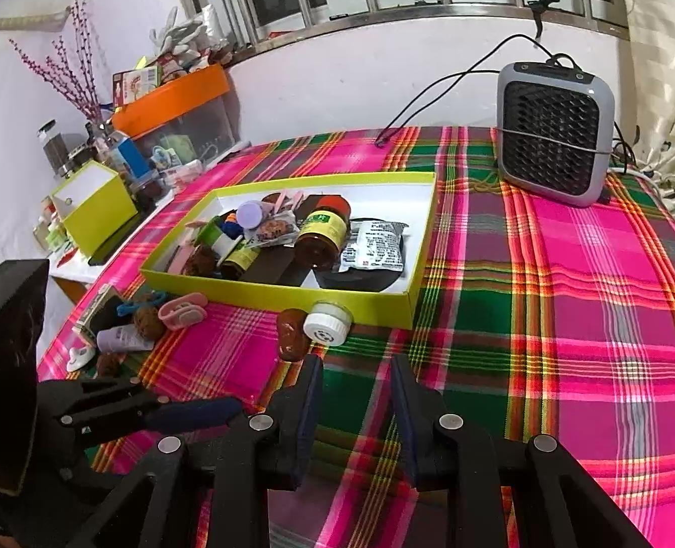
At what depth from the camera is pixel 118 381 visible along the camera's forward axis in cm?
14.8

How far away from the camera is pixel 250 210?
0.800 feet

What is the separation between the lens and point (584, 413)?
115 mm

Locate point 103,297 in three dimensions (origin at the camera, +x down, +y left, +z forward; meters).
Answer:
(0.024, 0.266, 0.277)

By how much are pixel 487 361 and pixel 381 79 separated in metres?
0.574

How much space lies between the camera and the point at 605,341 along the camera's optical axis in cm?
13.7

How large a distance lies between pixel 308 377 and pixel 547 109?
0.281 metres

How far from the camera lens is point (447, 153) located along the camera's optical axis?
1.209 feet

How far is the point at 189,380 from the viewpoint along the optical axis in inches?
8.04

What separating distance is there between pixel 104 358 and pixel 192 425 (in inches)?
5.95

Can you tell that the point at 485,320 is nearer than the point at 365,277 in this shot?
Yes

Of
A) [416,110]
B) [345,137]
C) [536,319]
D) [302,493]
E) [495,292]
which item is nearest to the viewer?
[302,493]

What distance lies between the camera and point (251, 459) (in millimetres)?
64

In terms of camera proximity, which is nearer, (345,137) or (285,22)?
(345,137)

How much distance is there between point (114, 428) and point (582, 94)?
393 mm

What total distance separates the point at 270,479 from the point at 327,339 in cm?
12.8

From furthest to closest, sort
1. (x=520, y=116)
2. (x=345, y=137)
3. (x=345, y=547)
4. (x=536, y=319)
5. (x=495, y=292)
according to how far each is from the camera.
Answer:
(x=345, y=137)
(x=520, y=116)
(x=495, y=292)
(x=536, y=319)
(x=345, y=547)

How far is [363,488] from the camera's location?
0.127 metres

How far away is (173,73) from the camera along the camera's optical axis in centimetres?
51.1

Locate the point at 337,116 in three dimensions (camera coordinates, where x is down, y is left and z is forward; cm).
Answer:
(-34.5, 0.5, 61.6)

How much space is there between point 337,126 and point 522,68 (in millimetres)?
487

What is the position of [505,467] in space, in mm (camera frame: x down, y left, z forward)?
(50, -42, 59)
